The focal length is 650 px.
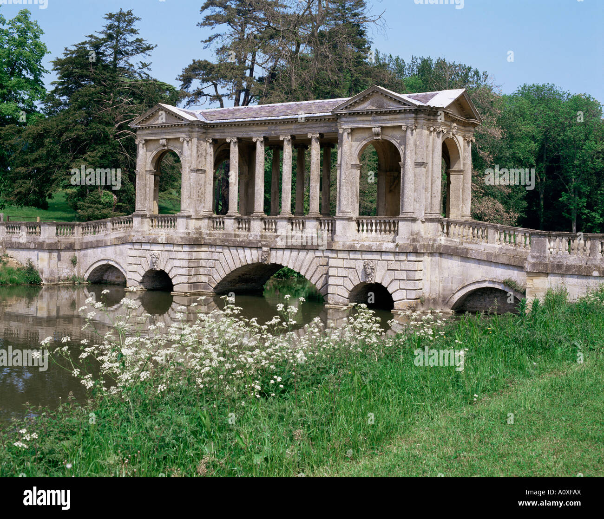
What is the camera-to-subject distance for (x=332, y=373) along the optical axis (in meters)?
10.5

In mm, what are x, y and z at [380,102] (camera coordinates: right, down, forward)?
(2660, -5296, 21891)

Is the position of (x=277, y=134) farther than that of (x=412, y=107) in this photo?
Yes

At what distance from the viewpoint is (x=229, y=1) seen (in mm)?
40250

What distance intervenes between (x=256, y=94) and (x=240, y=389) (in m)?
29.2

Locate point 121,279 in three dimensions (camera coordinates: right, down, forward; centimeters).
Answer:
(-884, 97, 3173)

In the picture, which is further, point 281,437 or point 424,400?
point 424,400

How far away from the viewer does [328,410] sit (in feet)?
29.4

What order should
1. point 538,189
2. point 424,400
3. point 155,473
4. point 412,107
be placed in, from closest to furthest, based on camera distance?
point 155,473 → point 424,400 → point 412,107 → point 538,189

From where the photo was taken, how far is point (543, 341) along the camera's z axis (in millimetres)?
12000

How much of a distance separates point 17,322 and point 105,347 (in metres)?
12.3

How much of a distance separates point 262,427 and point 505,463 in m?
2.94

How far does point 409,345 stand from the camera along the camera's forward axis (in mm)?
12906

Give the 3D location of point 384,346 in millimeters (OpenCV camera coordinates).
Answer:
(1607, 1707, 12703)

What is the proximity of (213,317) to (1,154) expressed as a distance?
32581 millimetres

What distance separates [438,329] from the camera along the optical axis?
1416 cm

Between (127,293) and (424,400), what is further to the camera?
(127,293)

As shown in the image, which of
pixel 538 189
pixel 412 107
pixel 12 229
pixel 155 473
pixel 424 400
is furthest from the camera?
pixel 538 189

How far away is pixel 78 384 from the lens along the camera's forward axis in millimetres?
13133

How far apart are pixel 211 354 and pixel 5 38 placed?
3570cm

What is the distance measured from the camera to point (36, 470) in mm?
7141

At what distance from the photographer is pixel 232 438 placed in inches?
321

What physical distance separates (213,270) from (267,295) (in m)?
3.10
